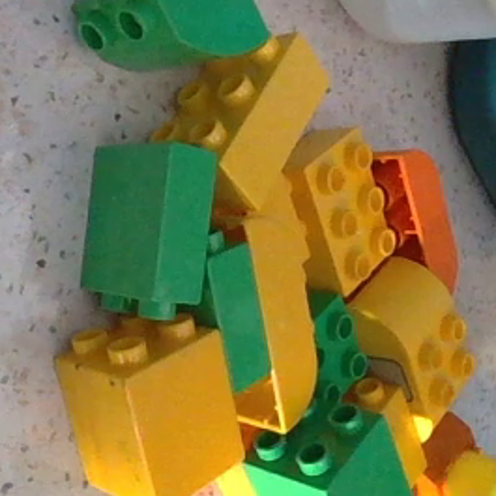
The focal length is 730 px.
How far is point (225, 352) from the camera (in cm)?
18.9
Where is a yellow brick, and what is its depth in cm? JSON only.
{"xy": [146, 392], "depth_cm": 17.2}
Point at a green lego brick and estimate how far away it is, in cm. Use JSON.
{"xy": [176, 8], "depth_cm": 16.9}
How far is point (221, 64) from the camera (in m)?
0.21
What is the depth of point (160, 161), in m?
0.17
